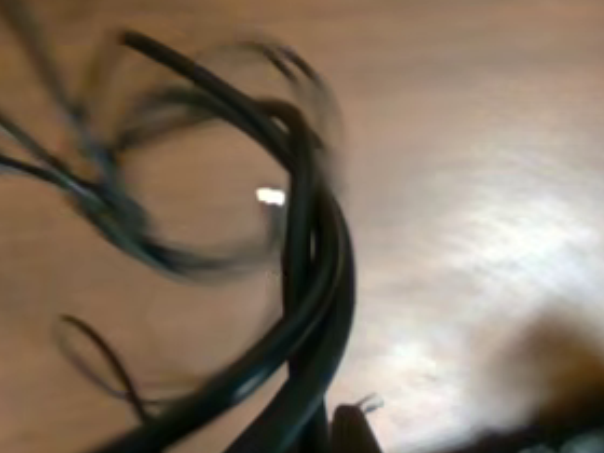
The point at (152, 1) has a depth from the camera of 33 centimeters.
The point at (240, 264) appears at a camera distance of 39 centimeters.
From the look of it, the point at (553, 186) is 45 centimeters from the camera.
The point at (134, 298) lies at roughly 38 centimeters from the camera.
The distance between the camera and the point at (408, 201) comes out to 42 centimeters.
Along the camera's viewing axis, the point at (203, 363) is 41 centimeters out.
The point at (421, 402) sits 47 centimeters from the camera.
